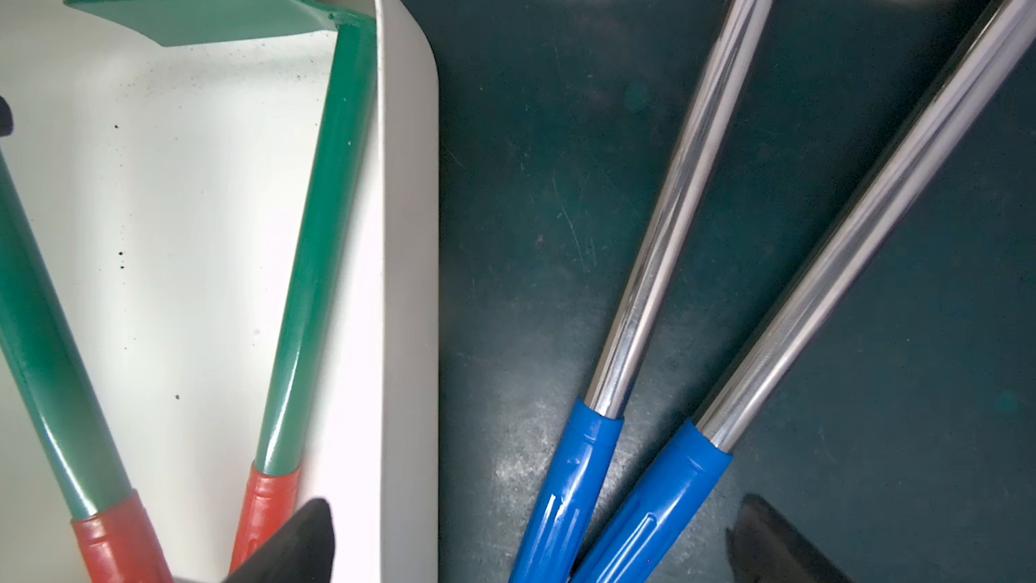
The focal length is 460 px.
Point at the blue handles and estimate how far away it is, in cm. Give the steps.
Location: (566, 531)
Edges: (534, 510), (586, 530)
Size in pixels = √((586 − 534)² + (530 − 510)²) = 56 px
Actual size ≈ 2.7 cm
Depth = focal length × actual size ÷ size in pixels = 460 × 2.7 ÷ 56 = 22.2 cm
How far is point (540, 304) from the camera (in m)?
0.25
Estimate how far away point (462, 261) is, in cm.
25.6
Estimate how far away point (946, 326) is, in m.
0.21
